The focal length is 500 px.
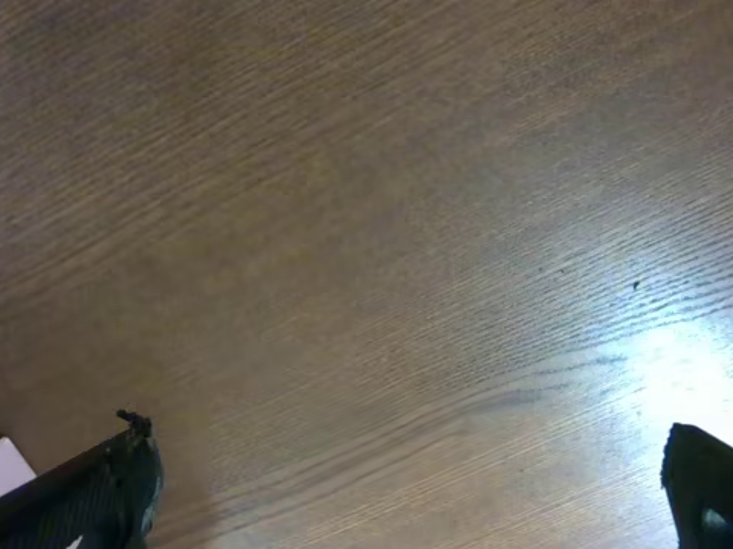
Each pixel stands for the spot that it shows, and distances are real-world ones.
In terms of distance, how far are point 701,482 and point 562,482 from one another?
0.228m

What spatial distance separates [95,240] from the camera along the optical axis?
0.247 meters

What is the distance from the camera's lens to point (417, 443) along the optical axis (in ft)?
0.905

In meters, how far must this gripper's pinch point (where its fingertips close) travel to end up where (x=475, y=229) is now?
0.163

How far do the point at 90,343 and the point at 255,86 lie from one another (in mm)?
156

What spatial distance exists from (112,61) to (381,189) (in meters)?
0.131

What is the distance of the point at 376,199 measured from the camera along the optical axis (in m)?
0.237

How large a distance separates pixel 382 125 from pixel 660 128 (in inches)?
5.16

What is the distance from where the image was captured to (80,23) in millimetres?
220

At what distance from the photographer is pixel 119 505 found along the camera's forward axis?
0.085 m

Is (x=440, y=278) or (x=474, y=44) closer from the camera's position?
(x=474, y=44)

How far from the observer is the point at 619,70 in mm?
216

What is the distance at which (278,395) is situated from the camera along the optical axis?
26.9 cm

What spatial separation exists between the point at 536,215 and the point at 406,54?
9.7cm

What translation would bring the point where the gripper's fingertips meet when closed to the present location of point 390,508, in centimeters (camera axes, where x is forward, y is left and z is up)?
(19.4, -0.8, -10.3)

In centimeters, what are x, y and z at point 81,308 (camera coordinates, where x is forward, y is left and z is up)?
(25.8, 14.3, -1.7)

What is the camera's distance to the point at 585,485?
0.924 ft

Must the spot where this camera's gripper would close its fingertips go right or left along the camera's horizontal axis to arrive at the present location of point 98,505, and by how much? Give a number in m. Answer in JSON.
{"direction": "left", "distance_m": 0.048}

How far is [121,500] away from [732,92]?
27.7 cm

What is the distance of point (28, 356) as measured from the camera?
0.267 meters

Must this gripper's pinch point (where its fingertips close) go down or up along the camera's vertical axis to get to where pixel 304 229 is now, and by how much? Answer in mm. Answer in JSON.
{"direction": "up", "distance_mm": 56}

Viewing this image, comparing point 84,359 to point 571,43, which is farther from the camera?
point 84,359

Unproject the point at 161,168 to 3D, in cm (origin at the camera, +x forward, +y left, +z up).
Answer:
(23.6, 9.5, 4.9)

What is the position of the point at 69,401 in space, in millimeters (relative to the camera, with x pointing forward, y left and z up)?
(274, 158, -68)

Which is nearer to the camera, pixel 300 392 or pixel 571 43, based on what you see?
pixel 571 43
